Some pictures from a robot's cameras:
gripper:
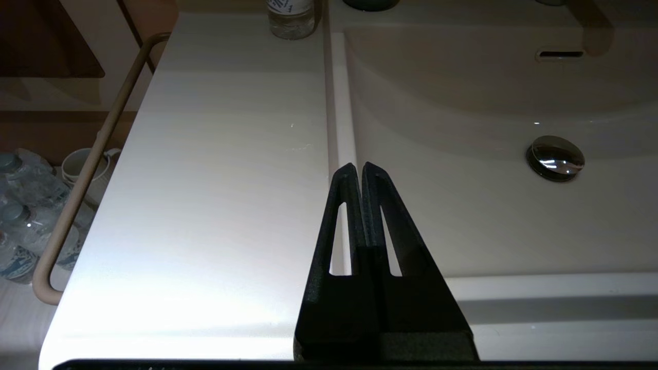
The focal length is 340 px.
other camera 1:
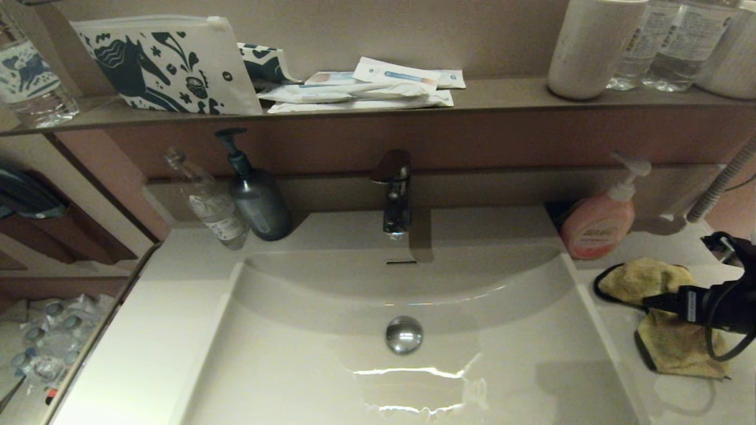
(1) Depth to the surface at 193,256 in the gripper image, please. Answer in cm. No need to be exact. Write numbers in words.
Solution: twenty-eight centimetres
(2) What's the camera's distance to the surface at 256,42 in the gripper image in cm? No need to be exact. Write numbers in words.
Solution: forty-six centimetres
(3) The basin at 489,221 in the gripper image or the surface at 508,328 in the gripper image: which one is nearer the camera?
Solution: the surface at 508,328 in the gripper image
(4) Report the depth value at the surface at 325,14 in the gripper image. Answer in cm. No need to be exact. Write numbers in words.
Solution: forty-four centimetres
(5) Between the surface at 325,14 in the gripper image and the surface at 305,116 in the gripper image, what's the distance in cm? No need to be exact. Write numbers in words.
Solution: sixteen centimetres
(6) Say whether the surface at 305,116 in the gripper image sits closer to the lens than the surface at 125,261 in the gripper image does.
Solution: no
